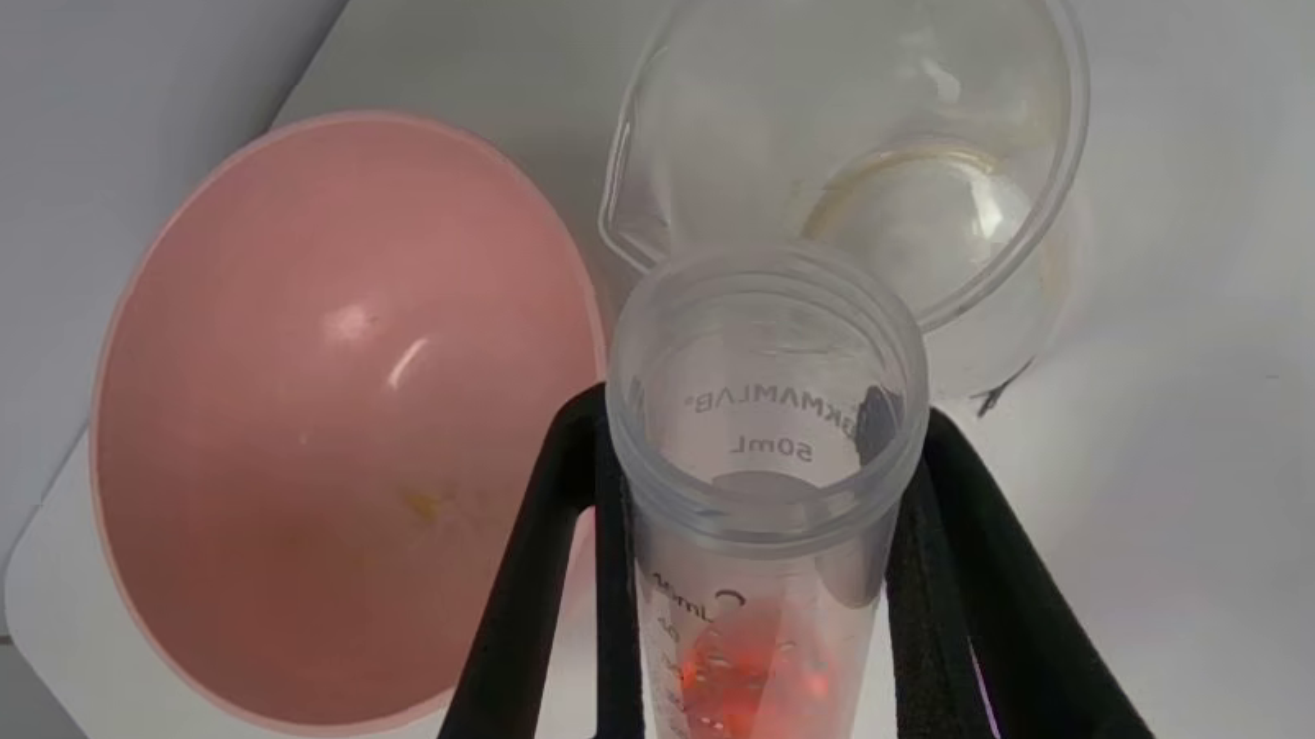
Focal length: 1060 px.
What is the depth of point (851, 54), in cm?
21.2
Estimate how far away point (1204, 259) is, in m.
0.257
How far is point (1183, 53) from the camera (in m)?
0.261
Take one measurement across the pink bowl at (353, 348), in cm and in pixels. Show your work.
True size ≈ 14.9 cm
Edges: (195, 685), (459, 132)
Size in the image = sqrt((459 - 195)^2 + (685 - 132)^2) = 613 px
